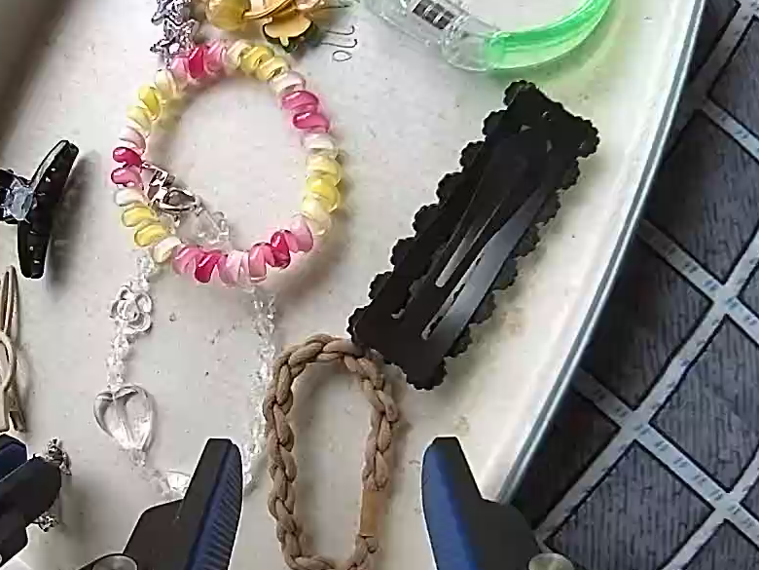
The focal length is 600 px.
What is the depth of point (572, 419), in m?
0.149
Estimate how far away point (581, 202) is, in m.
0.146
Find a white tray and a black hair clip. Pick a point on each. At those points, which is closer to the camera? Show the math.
White tray: pixel (44, 57), depth ≈ 18.8 cm
Black hair clip: pixel (487, 215), depth ≈ 14.6 cm
Compare the depths: 14.6 < 18.8
Closer to the camera: black hair clip
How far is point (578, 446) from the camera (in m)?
0.148
